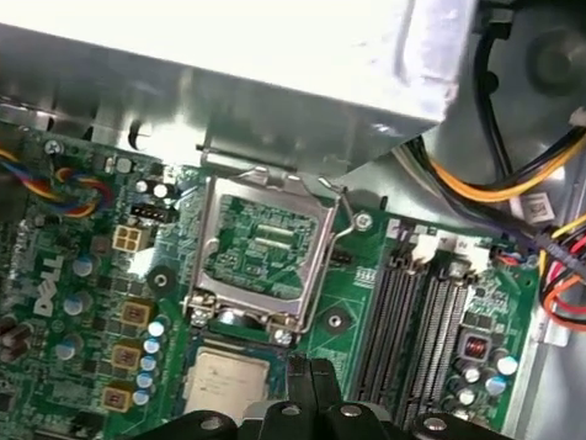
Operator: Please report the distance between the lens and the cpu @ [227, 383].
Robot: around 0.199 m
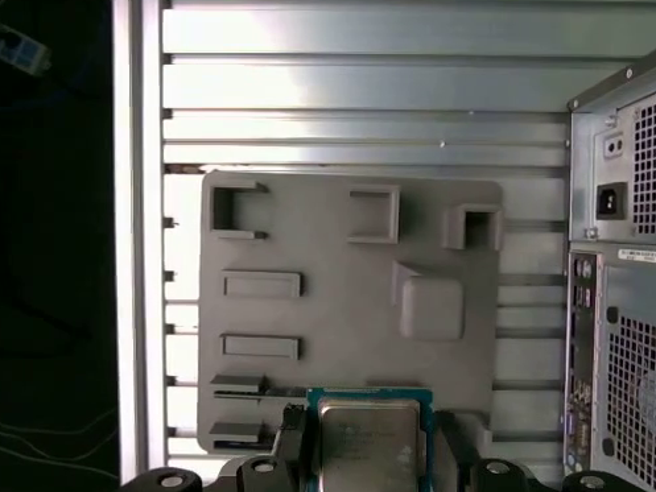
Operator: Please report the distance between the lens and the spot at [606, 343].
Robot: around 0.311 m
